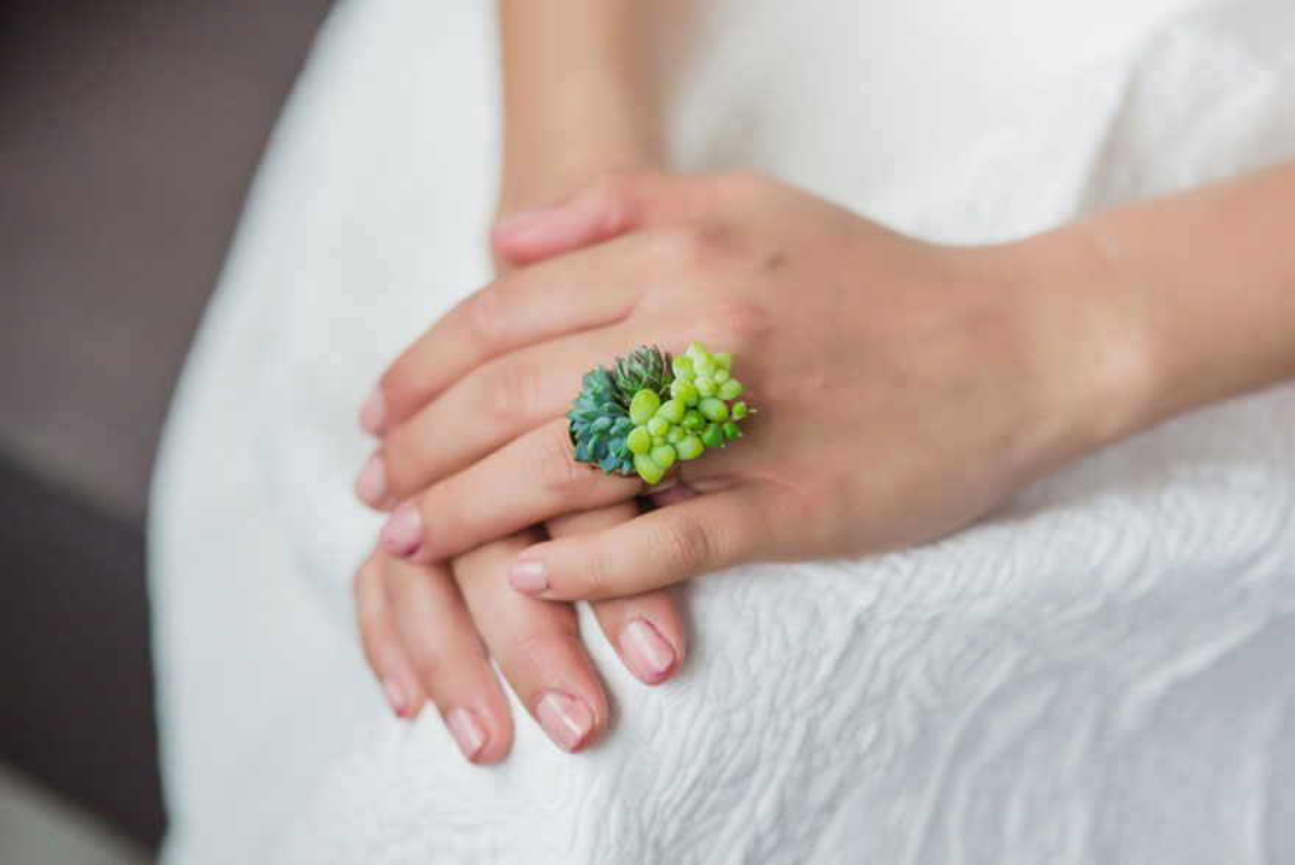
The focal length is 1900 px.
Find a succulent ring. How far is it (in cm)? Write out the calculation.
Location: (657, 411)
Opposite edges: (571, 436), (740, 386)
Size in the image = √((740 − 571)² + (436 − 386)²) = 176 px
Physical size ≈ 3.8 cm
Depth = focal length × physical size / size in the image = 1900 × 3.8 / 176 = 41.0 cm
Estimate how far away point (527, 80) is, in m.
0.54
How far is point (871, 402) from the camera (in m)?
0.44
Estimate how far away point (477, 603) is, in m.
0.45
